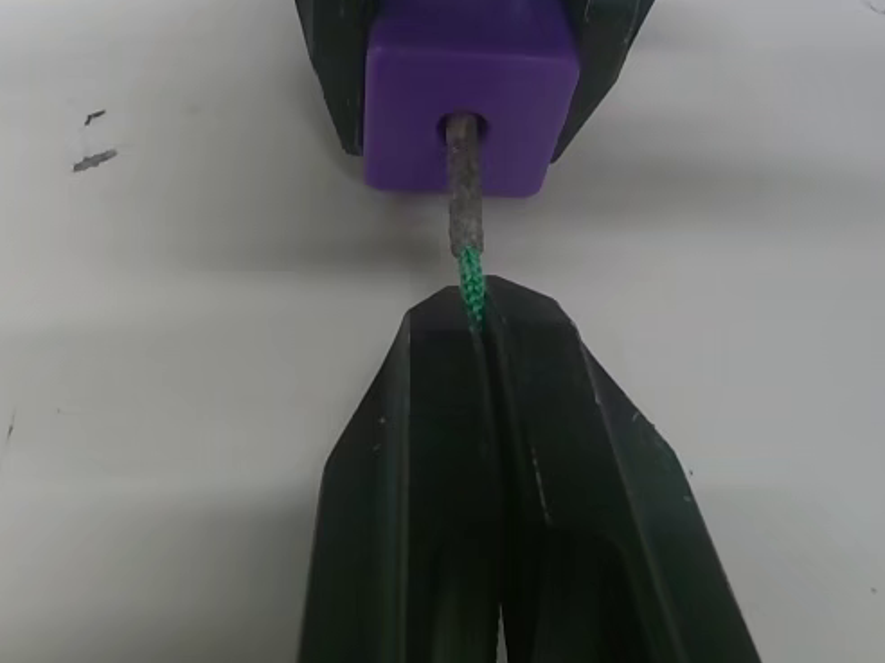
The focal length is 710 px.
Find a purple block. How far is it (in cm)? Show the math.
Location: (472, 35)
Endpoints: (367, 61), (579, 75)
Apparent size = √((579 − 367)² + (75 − 61)²) = 212 px
Actual size ≈ 2.8 cm
Depth = focal length × actual size / apparent size = 710 × 2.8 / 212 = 9.4 cm
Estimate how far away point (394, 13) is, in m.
0.095
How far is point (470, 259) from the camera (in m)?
0.095
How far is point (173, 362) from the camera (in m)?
0.104
